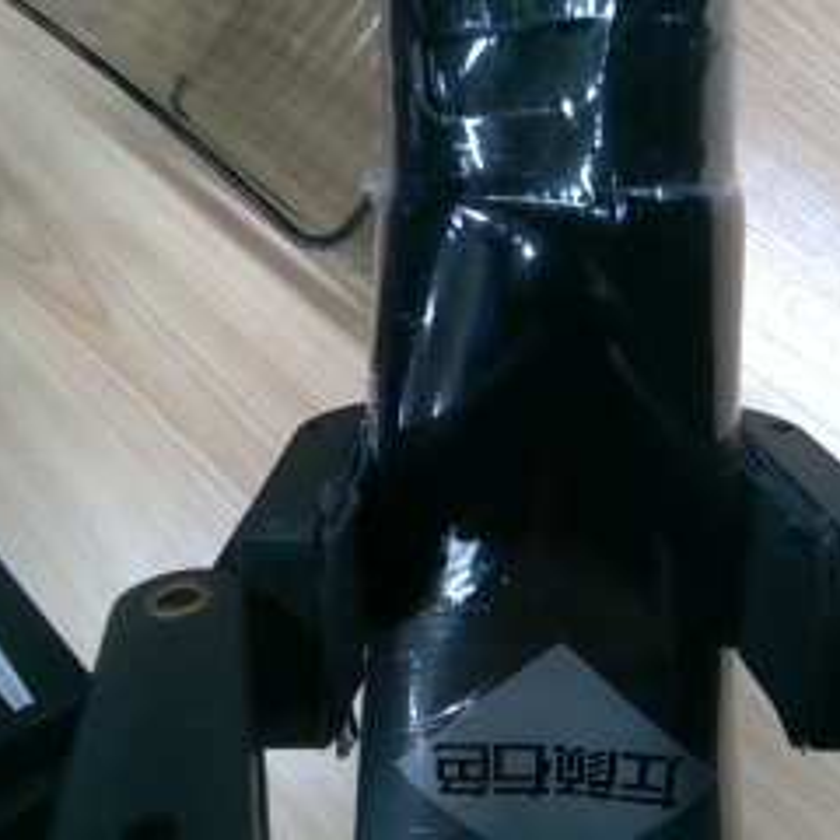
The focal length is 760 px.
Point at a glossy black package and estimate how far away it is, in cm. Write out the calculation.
Position in the image: (547, 575)
Endpoints: (372, 416), (733, 425)
Size in the image = sqrt((733 - 372)**2 + (425 - 416)**2) = 361 px
Physical size ~ 3.9 cm
Depth = focal length * physical size / size in the image = 760 * 3.9 / 361 = 8.2 cm
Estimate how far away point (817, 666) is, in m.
0.07
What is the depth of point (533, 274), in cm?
7.4
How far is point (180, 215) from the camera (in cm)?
28.5
